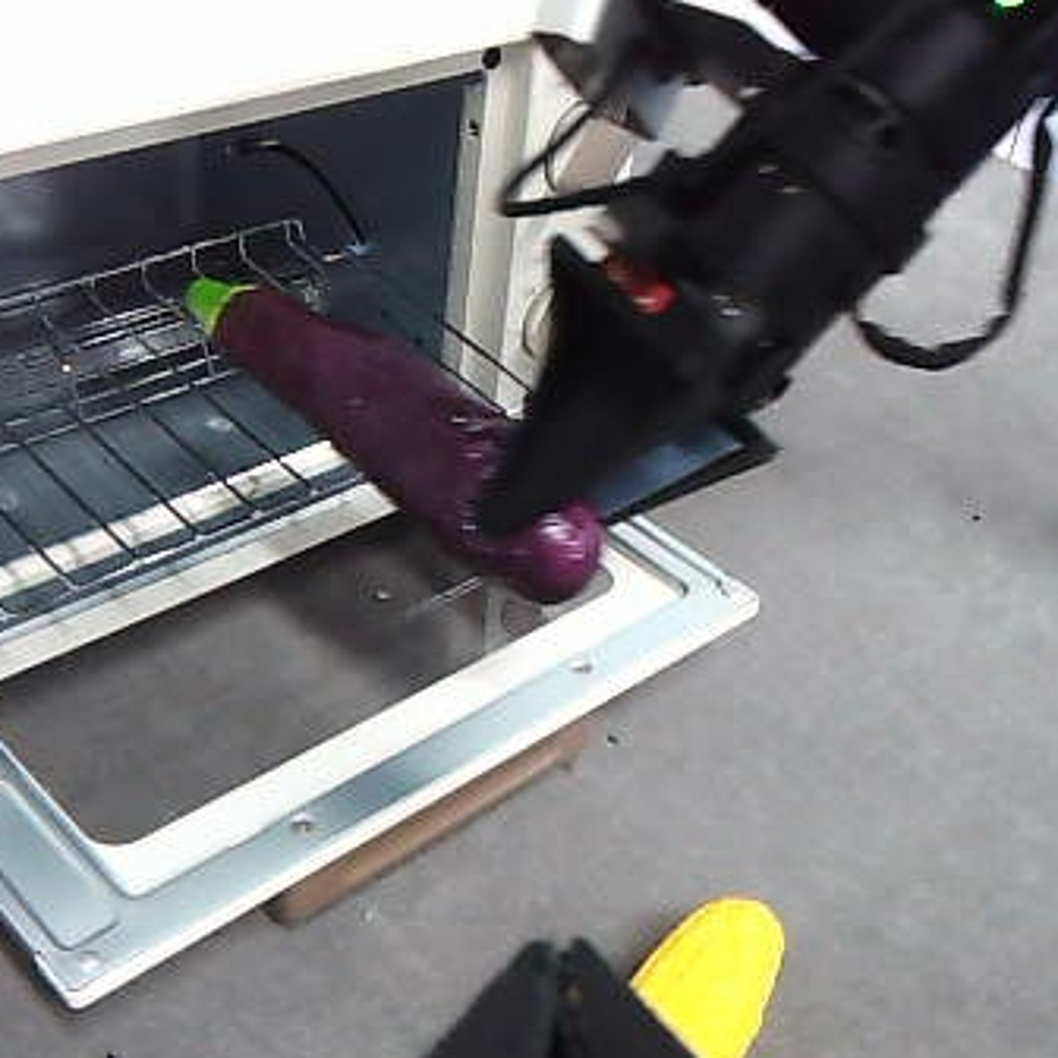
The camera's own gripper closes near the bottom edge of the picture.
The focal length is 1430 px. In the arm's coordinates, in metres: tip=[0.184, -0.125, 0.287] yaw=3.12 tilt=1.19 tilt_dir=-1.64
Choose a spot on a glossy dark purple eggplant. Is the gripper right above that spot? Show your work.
Glossy dark purple eggplant: at (401, 420)
Where the gripper would land: below the picture
Gap right in the picture ≈ -0.035 m
Gap up in the picture ≈ 0.317 m
Picture right, in the arm's axes = (cos(yaw), sin(yaw)) = (cos(3.12), sin(3.12)) = (-1.000, 0.022)
Picture up, in the arm's axes = (-sin(yaw), cos(yaw)) = (-0.022, -1.000)
Move = gap right * picture right + gap up * picture up = -0.035 * (-1.000, 0.022) + 0.317 * (-0.022, -1.000) = (0.028, -0.318) m
New position = tip + move = (0.184, -0.125) + (0.028, -0.318) = (0.212, -0.443) m
Distance to move = sqrt(0.028^2 + (-0.318)^2) = 0.319 m
Lined up (within 0.02 m)? 0.319 >= 0.02, so no
